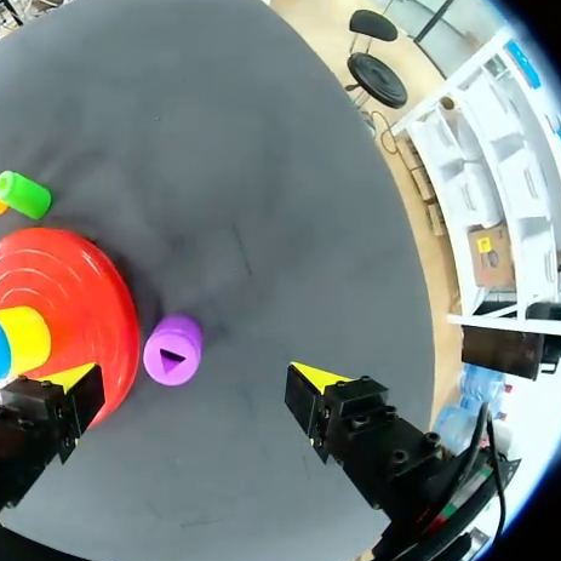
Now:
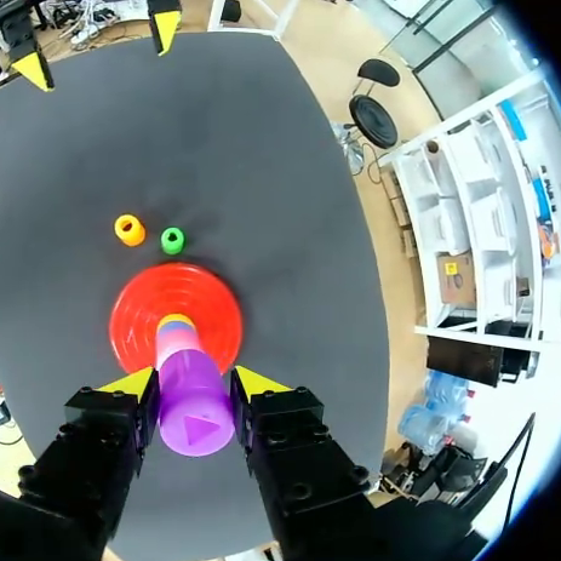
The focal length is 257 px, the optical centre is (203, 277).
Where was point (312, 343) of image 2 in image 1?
[290, 359]
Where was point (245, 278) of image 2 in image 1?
[142, 239]
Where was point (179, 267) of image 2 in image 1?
[31, 230]
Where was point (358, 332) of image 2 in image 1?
[382, 333]
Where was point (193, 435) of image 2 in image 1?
moved
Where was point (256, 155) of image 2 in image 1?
[171, 67]
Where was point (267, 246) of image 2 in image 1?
[183, 182]
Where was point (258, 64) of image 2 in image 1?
out of view
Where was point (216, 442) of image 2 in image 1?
moved
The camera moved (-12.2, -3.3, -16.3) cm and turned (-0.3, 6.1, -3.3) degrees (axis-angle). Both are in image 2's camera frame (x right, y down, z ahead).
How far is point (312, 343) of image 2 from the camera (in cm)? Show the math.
In image 1: (290, 359)
Lens distortion: too large to triangulate
Depth by eye ≈ 35.9 cm
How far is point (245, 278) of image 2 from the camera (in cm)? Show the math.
In image 1: (142, 239)
Lens distortion: small
Corrected for the turn = (142, 239) rotated by (0.3, -6.1, 3.3) degrees = (115, 232)
Parallax in x = 115 − 245 = -130 px
Pixels from centre = 115 − 203 = -88 px
Depth = (focal length × move right − pixels from centre × move ahead) / parallax = (257 × (-12.2) − (-88) × (-16.3)) / (-130) = (-3135.4 − 1434.4) / (-130) = -4569.8 / (-130) = 35.2 cm
